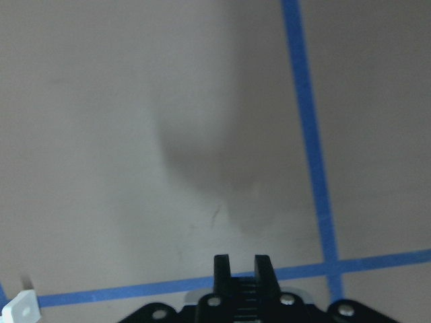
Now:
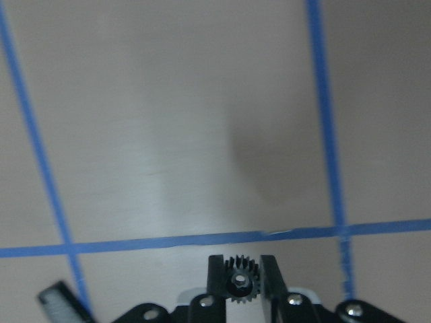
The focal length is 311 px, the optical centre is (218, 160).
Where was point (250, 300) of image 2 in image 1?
moved
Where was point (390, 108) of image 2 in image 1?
out of view
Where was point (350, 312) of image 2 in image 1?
on the gripper
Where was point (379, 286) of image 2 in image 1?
out of view
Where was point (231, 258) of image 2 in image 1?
moved
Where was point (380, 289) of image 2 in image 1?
out of view
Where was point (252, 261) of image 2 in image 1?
moved
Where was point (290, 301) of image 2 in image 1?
on the gripper
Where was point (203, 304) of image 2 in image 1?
on the gripper
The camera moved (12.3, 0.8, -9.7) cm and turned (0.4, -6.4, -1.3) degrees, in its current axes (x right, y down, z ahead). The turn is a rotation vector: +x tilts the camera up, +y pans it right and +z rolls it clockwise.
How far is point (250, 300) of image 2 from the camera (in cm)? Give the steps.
Same point in image 1: it moved, so can't triangulate
Depth by eye ≈ 16.0 cm
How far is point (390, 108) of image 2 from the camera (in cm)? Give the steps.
Same point in image 1: out of view, so can't triangulate
Depth by eye ≈ 23.7 cm
